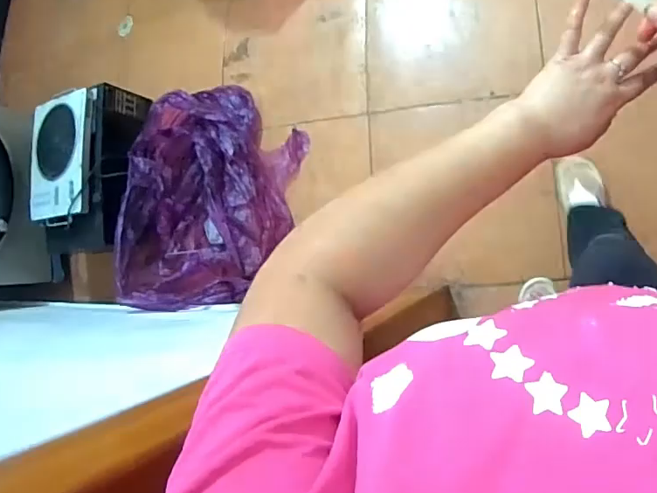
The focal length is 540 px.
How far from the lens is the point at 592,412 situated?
0.229 metres

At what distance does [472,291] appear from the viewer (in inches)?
54.29

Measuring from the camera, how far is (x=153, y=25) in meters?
1.833

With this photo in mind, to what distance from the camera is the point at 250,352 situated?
301mm

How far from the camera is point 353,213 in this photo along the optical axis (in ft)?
1.185

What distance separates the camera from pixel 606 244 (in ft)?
2.553

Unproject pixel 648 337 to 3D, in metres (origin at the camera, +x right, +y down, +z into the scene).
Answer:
(0.164, 0.052, 0.243)

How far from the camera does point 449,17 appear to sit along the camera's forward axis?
141.2 centimetres

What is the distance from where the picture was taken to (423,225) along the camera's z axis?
0.376 m

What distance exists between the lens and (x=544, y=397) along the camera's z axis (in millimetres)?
239
